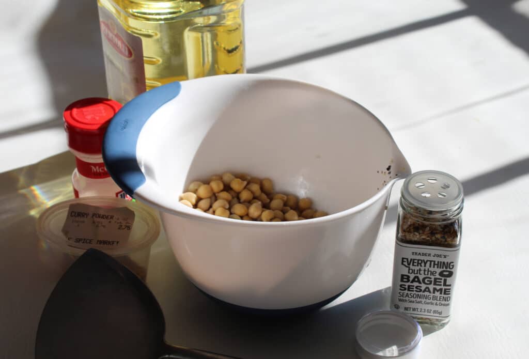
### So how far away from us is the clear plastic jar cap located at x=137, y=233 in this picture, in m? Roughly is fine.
approx. 0.75m

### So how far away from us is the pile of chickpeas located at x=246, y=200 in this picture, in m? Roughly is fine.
approx. 0.78m

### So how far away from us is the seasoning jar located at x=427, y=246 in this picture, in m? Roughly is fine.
approx. 0.68m

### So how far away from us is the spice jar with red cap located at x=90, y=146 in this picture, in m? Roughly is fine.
approx. 0.76m

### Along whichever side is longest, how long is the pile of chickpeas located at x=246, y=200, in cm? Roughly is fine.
approx. 11cm

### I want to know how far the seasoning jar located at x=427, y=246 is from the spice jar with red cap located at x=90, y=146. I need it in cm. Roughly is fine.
approx. 25cm

